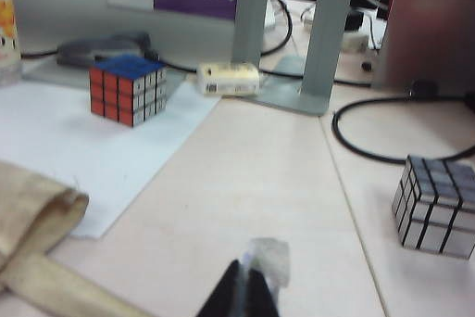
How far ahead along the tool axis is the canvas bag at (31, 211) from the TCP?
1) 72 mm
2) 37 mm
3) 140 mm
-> 3
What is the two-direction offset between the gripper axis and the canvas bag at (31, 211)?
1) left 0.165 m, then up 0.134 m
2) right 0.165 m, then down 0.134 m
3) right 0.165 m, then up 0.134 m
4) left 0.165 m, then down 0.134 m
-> 4
